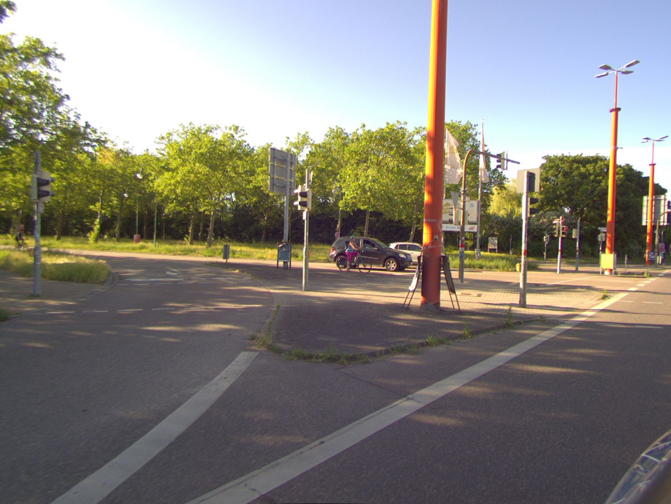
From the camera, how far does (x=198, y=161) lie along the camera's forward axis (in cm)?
3618

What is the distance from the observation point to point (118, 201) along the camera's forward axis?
63.7m

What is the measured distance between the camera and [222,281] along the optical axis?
46.7 feet

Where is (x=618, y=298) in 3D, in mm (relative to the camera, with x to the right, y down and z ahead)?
(8585, 1346, 12988)

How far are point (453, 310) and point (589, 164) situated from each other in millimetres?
55656

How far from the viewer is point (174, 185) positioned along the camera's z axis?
33.1 meters

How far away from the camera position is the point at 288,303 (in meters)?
9.67

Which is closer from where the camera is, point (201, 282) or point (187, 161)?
point (201, 282)

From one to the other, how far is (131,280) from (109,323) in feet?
23.8

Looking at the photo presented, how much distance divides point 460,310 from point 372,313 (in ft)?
7.80

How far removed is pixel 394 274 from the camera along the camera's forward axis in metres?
18.7

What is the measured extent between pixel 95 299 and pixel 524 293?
40.7 feet

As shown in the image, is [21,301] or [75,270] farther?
[75,270]

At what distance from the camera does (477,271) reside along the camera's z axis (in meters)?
23.1

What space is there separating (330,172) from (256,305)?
41867 mm

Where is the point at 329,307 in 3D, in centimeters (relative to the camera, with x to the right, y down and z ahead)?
(-14, 116, 910)

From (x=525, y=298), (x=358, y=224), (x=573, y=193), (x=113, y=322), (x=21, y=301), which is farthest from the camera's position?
(x=358, y=224)

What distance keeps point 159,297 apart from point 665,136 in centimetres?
5211

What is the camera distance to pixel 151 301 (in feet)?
32.0

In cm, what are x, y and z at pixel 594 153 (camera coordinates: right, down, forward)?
(3512, -1289, 5786)

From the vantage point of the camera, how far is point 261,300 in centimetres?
1019

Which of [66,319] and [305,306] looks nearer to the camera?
[66,319]

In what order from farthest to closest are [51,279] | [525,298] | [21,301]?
[51,279] → [525,298] → [21,301]
